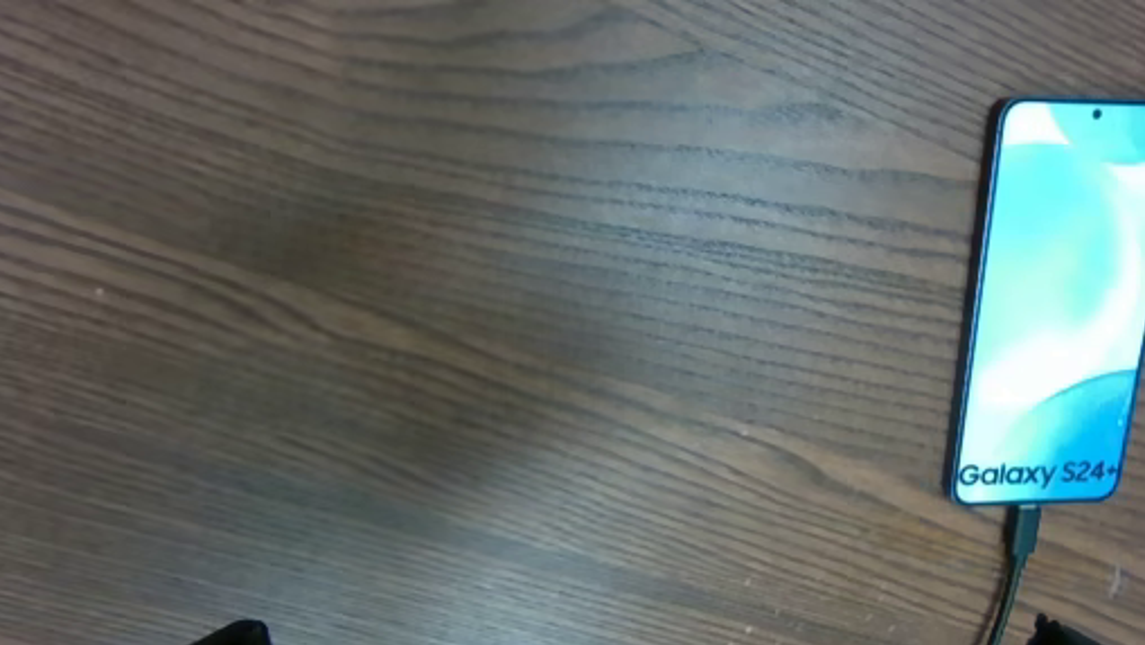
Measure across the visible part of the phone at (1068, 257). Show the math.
Real size: about 15.6 cm
Edges: (1026, 502), (1096, 100)
Apparent size = sqrt((1096 - 1026)^2 + (502 - 100)^2) = 408 px
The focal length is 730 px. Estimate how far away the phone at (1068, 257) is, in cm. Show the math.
Distance from the camera = focal length * real size / apparent size = 730 * 15.6 / 408 = 27.9 cm
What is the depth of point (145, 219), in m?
0.242
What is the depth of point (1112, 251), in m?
0.280
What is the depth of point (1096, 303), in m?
0.285
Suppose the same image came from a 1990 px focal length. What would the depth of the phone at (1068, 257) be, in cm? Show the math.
Distance from the camera = focal length * real size / apparent size = 1990 * 15.6 / 408 = 76.1 cm
